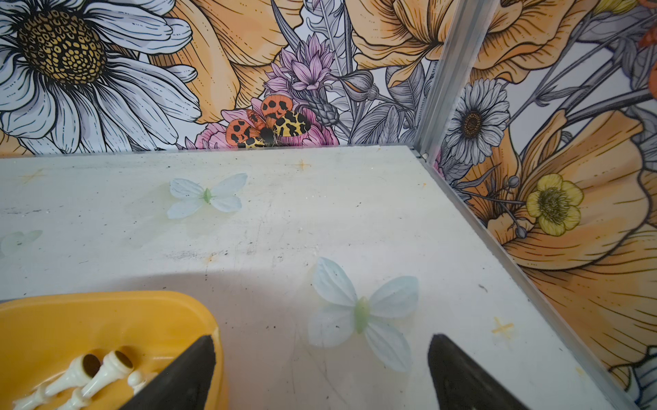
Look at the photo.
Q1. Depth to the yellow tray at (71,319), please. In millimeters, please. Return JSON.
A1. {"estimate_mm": 141}

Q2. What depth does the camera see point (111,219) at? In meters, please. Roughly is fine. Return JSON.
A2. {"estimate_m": 0.27}

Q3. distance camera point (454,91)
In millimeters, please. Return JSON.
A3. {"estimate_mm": 392}

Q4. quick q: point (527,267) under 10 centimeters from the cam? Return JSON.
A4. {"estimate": false}

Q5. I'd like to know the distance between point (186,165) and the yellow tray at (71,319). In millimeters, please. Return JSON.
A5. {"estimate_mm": 262}

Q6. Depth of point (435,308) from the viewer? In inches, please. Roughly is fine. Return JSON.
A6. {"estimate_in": 8}

